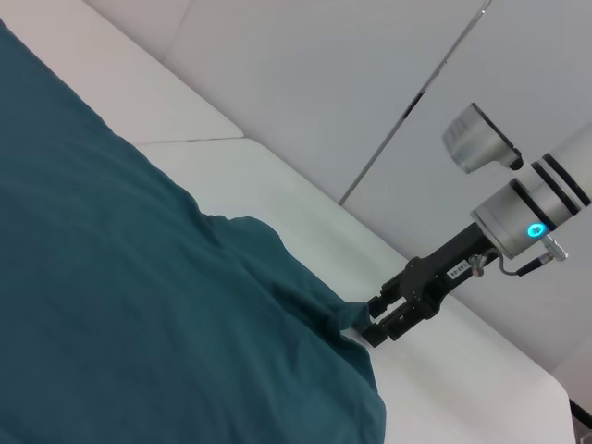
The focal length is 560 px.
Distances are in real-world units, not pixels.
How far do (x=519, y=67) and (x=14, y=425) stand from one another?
63.6cm

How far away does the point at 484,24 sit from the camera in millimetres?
680

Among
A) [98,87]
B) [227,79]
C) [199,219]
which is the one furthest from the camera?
[227,79]

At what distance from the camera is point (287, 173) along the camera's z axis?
0.787m

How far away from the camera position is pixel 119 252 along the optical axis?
411 millimetres

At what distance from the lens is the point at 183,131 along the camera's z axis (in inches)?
27.44

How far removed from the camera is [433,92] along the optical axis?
71.7cm

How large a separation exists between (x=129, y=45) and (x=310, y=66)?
0.934 feet

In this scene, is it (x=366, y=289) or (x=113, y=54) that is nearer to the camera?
(x=366, y=289)

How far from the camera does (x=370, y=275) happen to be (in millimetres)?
658

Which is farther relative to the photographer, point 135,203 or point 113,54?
point 113,54

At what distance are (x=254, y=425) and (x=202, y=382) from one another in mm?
42

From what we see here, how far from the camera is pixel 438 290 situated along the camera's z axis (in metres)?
0.472

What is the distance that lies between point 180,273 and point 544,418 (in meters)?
0.431

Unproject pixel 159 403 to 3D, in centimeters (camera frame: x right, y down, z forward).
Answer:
(-7.4, 10.1, 32.1)

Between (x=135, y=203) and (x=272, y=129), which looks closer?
(x=135, y=203)

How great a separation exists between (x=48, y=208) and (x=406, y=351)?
0.350 m

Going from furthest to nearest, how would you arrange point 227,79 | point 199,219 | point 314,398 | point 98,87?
point 227,79 → point 98,87 → point 199,219 → point 314,398

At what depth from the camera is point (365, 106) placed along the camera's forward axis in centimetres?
75.5

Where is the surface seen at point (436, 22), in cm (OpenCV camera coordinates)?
(18.0, -25.0, 70.1)

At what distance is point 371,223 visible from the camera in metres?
0.784

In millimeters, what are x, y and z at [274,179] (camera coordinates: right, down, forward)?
(-20, -59, 738)

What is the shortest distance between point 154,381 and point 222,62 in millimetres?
601
